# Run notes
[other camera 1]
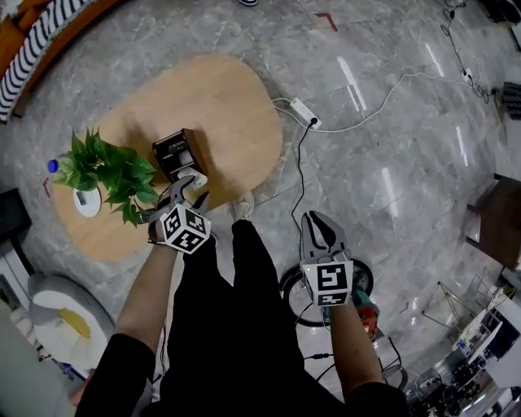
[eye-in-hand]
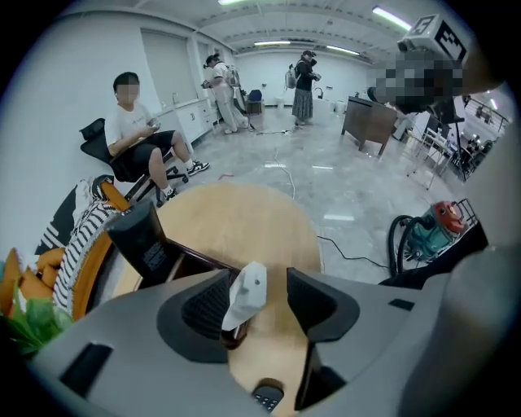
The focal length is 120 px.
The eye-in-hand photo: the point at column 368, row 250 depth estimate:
0.61 m
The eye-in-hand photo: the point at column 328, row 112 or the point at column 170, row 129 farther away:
the point at column 328, row 112
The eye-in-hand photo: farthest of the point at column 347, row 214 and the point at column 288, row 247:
the point at column 347, row 214
